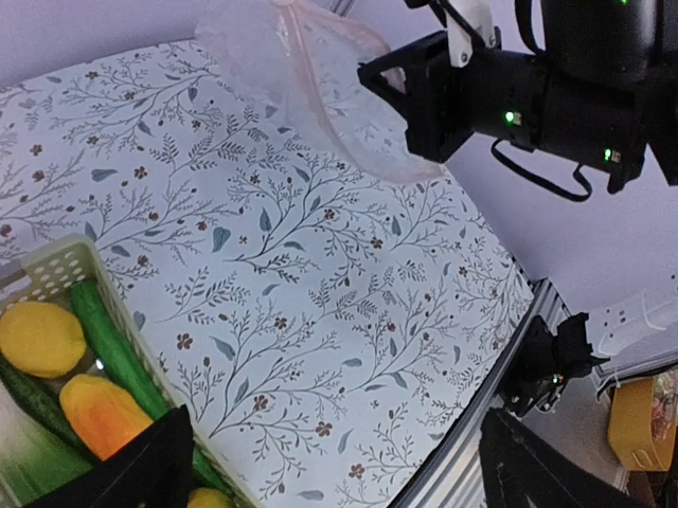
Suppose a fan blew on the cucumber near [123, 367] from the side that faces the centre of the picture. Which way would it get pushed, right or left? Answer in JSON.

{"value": "left"}

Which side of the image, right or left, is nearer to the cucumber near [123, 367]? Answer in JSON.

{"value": "left"}

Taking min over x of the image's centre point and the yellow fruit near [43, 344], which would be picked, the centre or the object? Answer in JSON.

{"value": "the object"}

